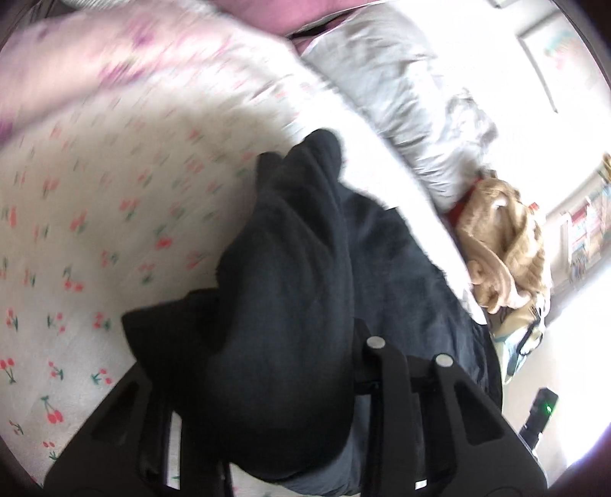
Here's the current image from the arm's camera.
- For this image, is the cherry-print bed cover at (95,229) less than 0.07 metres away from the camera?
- No
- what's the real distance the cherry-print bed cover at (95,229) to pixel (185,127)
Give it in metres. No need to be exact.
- About 0.14 metres
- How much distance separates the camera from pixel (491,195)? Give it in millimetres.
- About 599 millimetres
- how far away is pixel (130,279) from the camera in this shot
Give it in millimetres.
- About 122 millimetres
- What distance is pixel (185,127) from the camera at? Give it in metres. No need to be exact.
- About 0.20 metres
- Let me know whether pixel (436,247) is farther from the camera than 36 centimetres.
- Yes
